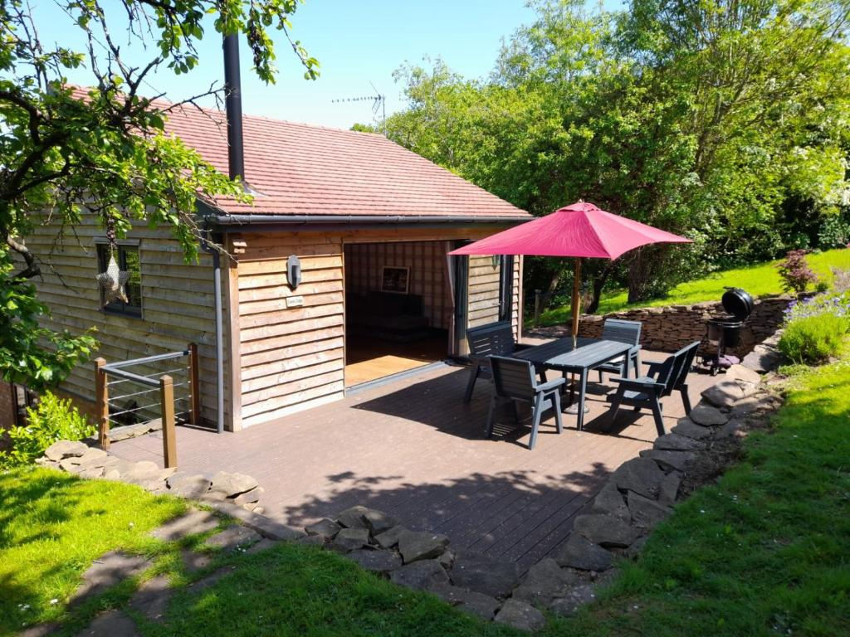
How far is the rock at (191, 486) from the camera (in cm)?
532.8
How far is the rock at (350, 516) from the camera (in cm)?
454.3
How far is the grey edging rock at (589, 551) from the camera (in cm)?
389.5
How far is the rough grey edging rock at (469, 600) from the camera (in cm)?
350.8
